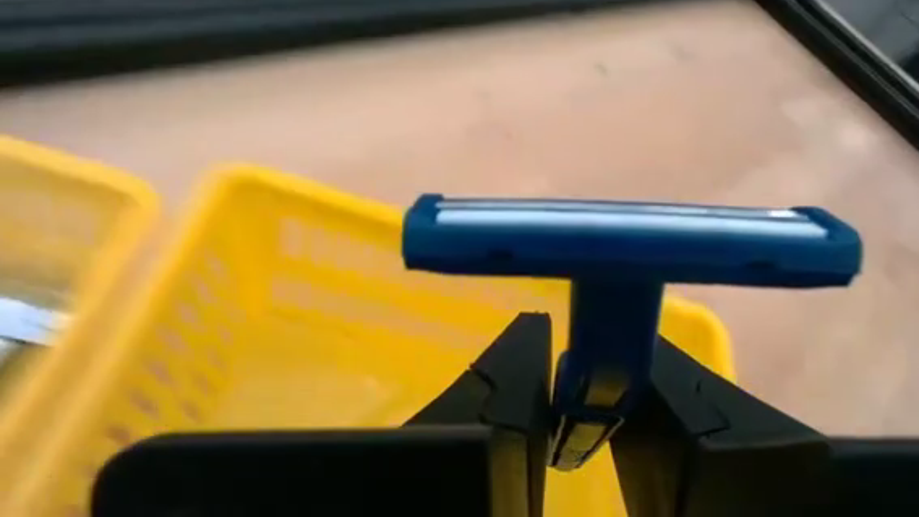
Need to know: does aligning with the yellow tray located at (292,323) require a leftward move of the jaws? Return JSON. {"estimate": true}
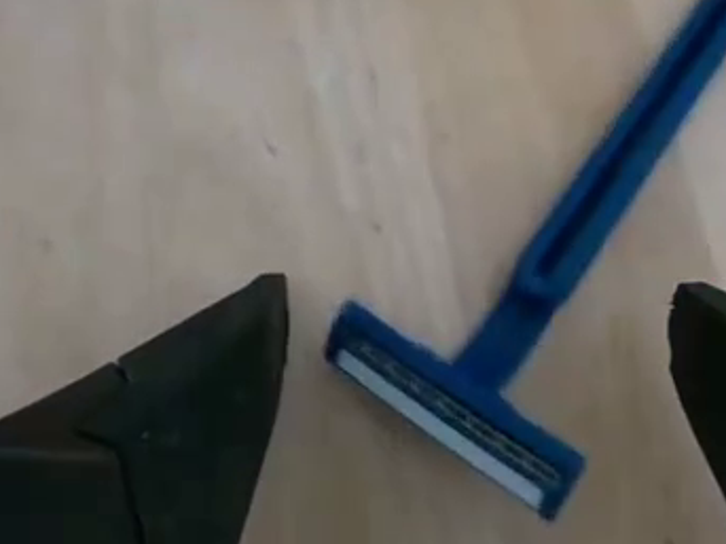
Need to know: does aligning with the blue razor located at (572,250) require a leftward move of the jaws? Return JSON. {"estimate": false}
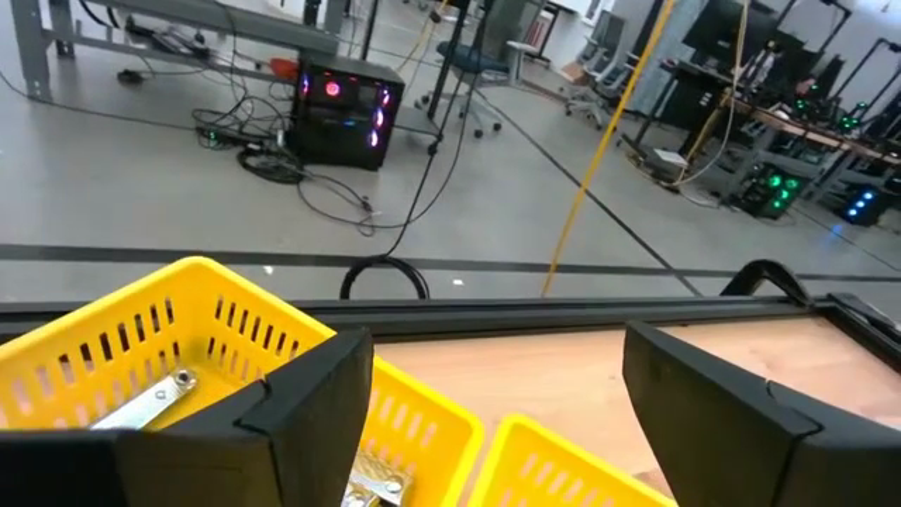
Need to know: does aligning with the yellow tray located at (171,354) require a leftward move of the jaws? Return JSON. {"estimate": true}
